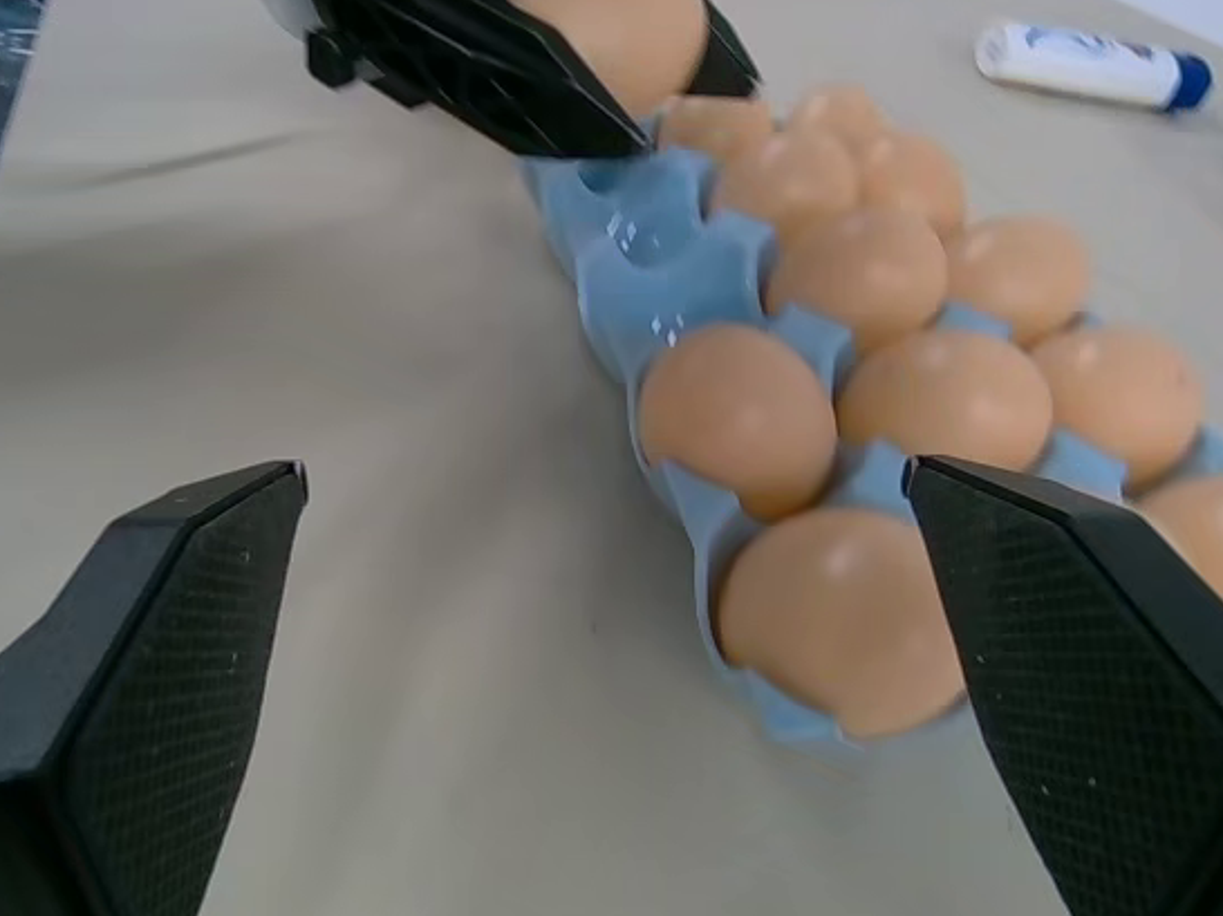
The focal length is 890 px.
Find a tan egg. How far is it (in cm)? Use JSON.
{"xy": [829, 608], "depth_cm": 15.4}
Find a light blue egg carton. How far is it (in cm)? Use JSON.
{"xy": [659, 272], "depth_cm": 24.7}
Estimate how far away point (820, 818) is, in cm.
15.6
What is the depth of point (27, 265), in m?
0.247
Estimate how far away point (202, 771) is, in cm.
7.3
